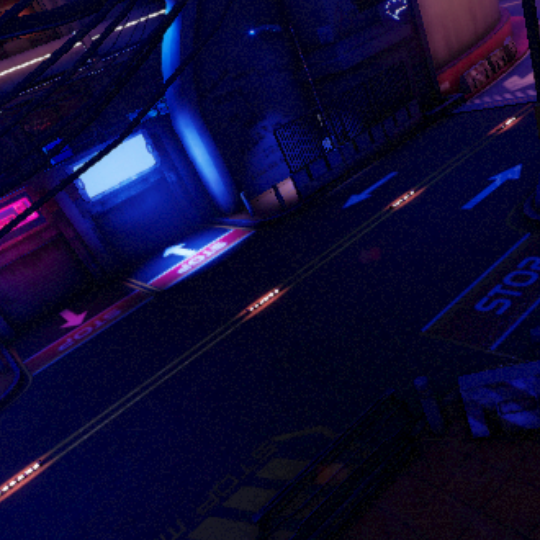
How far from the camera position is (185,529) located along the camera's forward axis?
865 cm

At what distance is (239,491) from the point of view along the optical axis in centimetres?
886

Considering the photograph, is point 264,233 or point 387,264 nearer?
point 387,264

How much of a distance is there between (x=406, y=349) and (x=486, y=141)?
1243 centimetres

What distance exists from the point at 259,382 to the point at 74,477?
4.48 meters

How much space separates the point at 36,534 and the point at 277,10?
75.7 ft

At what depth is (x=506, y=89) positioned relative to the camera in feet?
81.8

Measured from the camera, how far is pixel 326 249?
667 inches

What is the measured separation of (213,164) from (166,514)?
17.6 metres

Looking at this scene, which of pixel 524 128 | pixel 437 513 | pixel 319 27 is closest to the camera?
pixel 437 513

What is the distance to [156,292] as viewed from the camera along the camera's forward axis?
67.2 ft

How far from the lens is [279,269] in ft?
56.5

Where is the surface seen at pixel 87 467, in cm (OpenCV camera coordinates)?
(-395, 443, 1182)

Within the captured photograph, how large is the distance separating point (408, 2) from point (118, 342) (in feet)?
66.0

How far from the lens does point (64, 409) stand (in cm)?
1494

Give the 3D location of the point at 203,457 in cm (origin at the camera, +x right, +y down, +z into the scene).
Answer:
(-126, 373, 1020)

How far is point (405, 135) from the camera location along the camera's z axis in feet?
80.4

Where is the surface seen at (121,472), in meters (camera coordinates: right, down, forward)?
(-3.02, 4.28, 11.04)

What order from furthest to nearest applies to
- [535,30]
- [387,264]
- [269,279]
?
[269,279] > [387,264] > [535,30]

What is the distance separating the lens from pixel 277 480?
8.68 meters

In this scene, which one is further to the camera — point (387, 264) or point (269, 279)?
point (269, 279)

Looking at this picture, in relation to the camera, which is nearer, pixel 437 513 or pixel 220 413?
pixel 437 513

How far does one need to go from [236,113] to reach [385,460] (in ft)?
66.2
